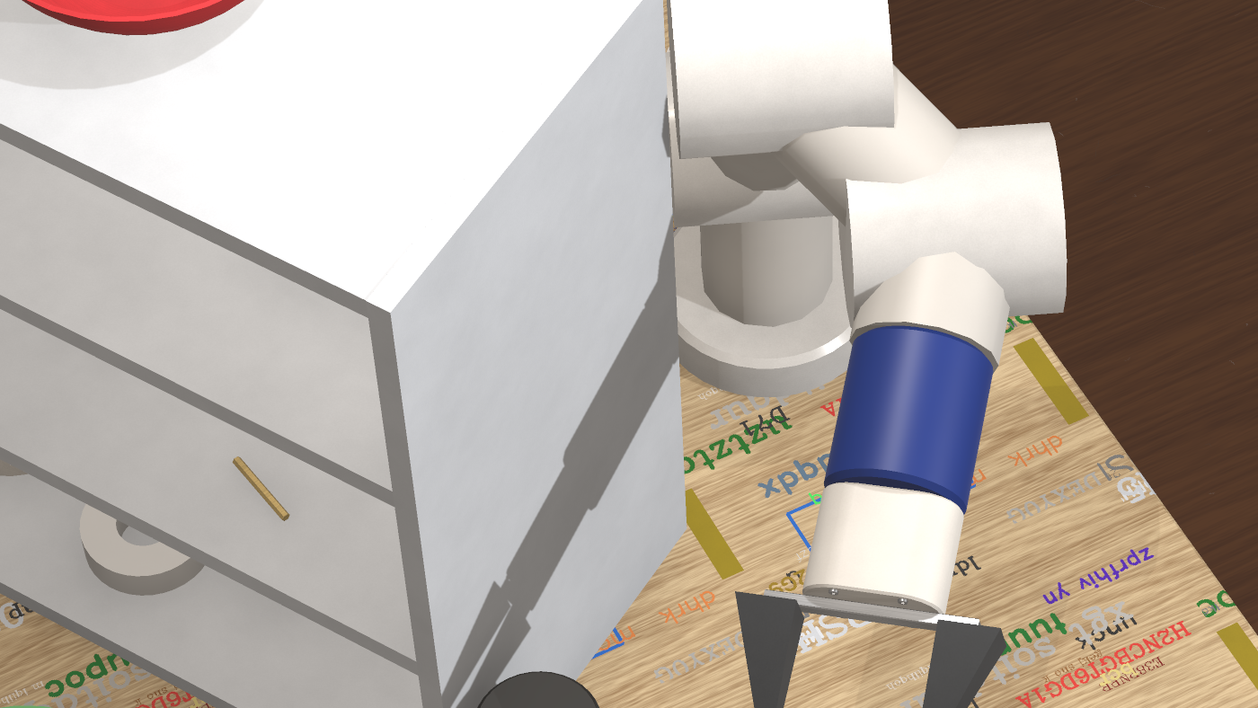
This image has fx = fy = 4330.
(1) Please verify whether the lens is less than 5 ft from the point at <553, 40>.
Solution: No.
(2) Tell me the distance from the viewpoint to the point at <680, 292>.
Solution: About 8.0 ft.
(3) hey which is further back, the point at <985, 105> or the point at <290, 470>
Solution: The point at <985, 105>.
